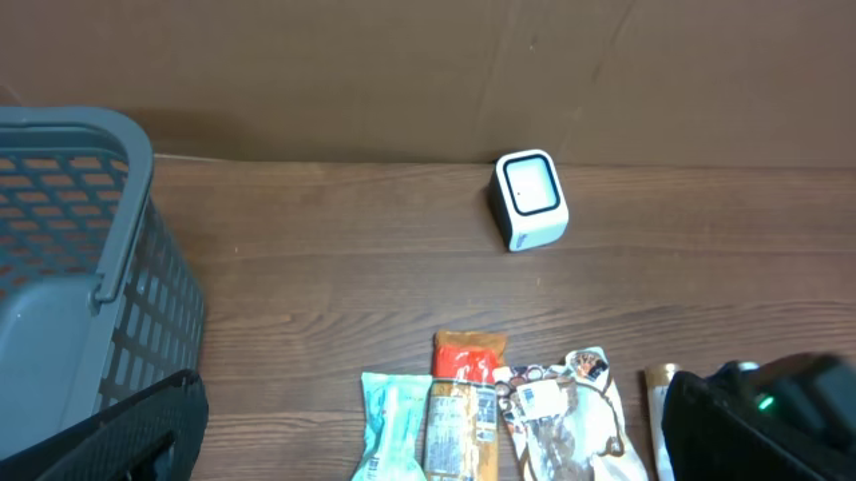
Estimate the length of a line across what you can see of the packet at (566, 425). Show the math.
True size ≈ 14.2 cm
Endpoints: (514, 443), (621, 407)
Size in the image = √((621 - 514)² + (443 - 407)²) = 113 px
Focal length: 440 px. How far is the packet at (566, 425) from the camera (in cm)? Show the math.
Distance = focal length · true size / size in the image = 440 · 14.2 / 113 = 55.3 cm
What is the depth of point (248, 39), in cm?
51.5
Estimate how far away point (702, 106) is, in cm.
64.4
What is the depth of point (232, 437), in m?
0.50
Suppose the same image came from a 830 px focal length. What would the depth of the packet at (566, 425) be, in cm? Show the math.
Distance = focal length · true size / size in the image = 830 · 14.2 / 113 = 104.3 cm
